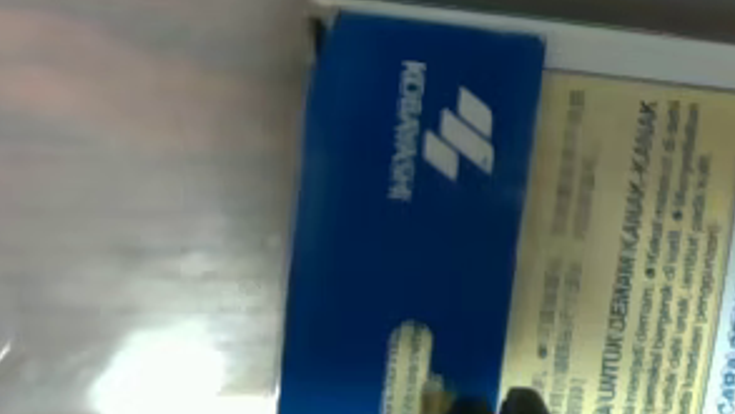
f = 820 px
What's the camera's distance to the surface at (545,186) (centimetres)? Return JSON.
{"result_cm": 11}
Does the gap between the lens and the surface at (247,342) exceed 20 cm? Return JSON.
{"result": false}
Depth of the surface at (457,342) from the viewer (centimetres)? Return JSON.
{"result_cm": 11}
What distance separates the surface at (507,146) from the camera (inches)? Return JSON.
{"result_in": 4}
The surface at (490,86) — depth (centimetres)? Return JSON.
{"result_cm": 10}
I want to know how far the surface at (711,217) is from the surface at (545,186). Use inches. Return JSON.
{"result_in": 1}
